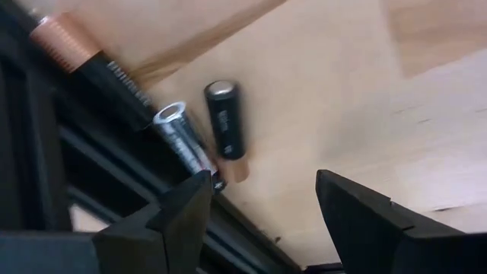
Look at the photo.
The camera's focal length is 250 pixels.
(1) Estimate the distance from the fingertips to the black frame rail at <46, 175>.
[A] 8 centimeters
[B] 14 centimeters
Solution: A
